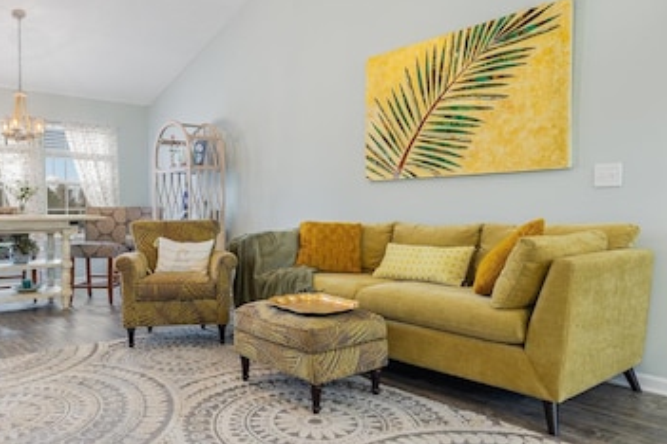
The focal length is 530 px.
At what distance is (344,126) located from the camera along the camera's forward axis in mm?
4614

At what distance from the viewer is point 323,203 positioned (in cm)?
479

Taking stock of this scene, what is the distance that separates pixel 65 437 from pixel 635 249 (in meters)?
2.88

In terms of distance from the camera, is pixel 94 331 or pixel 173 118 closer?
pixel 94 331

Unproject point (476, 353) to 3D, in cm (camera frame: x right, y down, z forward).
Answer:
(67, 64, 275)

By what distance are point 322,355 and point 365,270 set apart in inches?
64.4

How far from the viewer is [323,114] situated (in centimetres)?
478

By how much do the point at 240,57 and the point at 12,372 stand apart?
12.8 feet

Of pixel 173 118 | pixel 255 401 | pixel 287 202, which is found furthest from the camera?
pixel 173 118

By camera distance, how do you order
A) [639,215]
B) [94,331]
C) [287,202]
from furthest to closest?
[287,202], [94,331], [639,215]

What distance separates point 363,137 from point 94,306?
3.04 metres

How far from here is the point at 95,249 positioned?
5.43 metres

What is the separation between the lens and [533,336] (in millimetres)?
2551

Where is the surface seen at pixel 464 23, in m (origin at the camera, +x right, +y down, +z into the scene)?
(0.86, -1.37, 3.82)

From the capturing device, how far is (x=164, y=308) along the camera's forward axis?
3.56m

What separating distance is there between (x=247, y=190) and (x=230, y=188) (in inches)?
12.8

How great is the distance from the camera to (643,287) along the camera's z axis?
119 inches

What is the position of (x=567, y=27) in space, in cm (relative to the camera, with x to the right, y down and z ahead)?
(132, -114, 333)

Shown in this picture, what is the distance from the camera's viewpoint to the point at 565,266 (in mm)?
2468

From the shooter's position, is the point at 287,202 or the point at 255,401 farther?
the point at 287,202

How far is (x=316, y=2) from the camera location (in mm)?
4778

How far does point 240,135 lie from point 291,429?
388cm

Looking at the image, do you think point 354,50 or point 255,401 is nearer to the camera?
point 255,401
